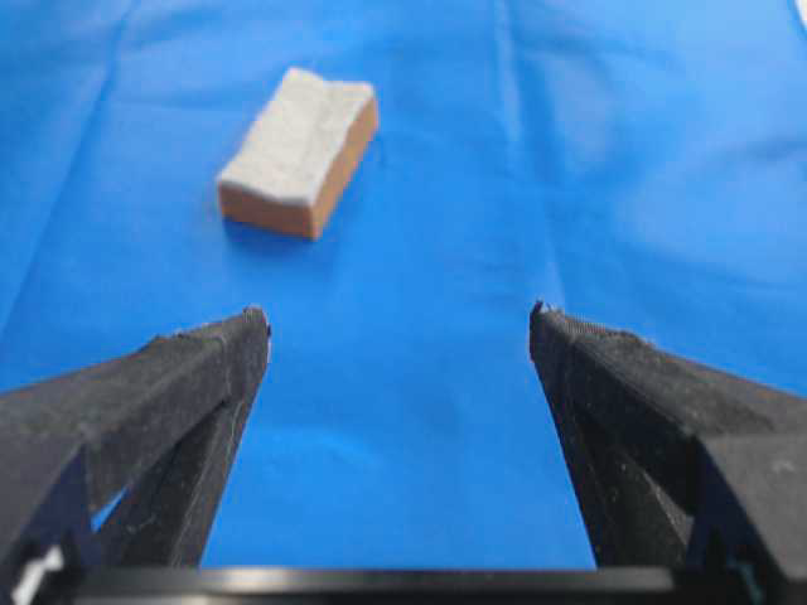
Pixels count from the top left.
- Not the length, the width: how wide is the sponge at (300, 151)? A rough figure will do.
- 6 centimetres
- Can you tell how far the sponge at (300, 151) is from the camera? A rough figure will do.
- 45 centimetres
